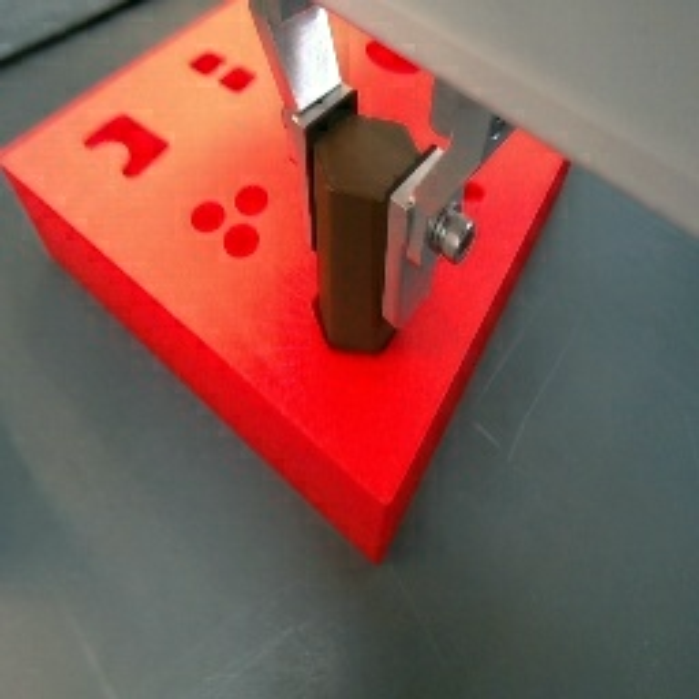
[request] Order the peg near (361, 233) and pixel (547, 640) by distance to the camera: which is closest?
[reply] The peg near (361, 233)
[request] Looking at this photo, what's the depth of pixel (309, 547) in inches? Round it. Spell it out.
[reply] Seven inches
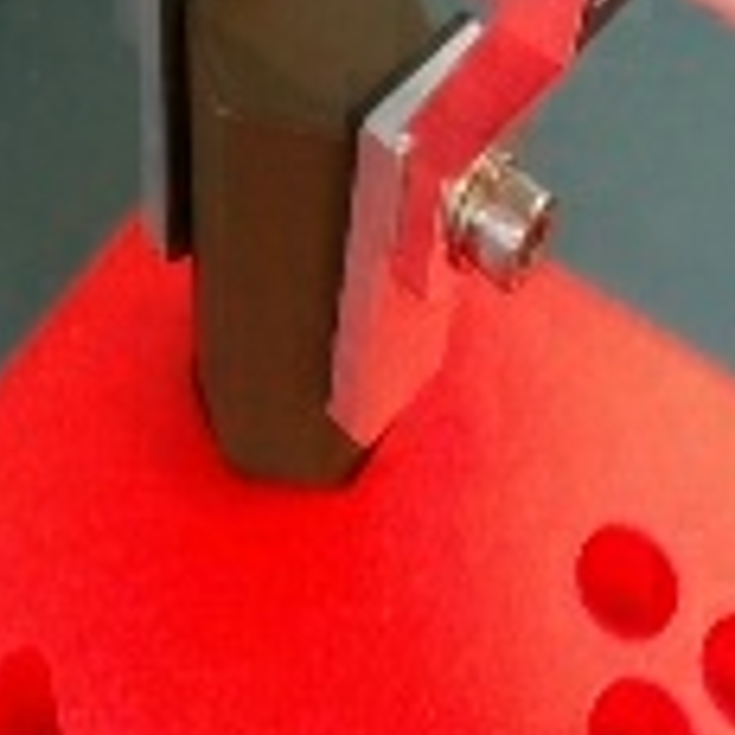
[request] Order pixel (508, 35) and pixel (99, 41) by distance to the camera: which is closest?
[reply] Pixel (508, 35)
[request] Looking at this photo, what's the depth of pixel (508, 86) in inches? Round it. Spell it out.
[reply] Four inches
